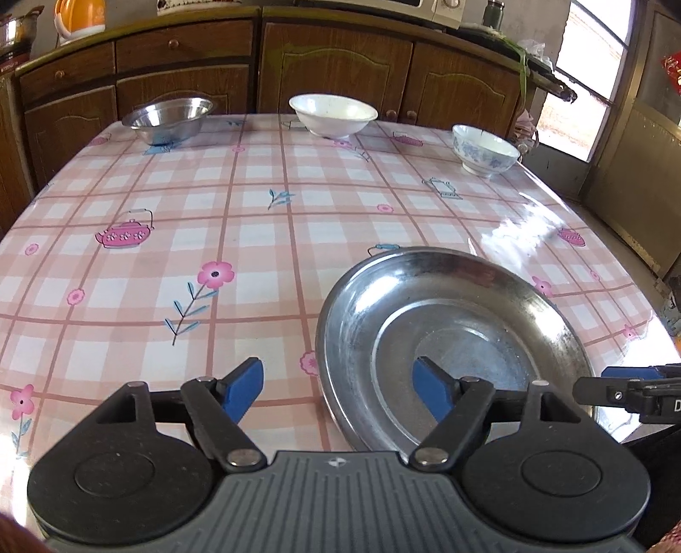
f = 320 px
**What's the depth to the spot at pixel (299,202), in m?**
0.341m

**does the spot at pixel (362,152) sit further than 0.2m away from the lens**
yep

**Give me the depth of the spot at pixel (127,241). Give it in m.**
0.261m

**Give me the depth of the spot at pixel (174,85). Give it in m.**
0.597m

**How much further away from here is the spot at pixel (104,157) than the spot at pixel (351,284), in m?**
0.166m

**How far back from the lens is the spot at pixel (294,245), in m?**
0.289m

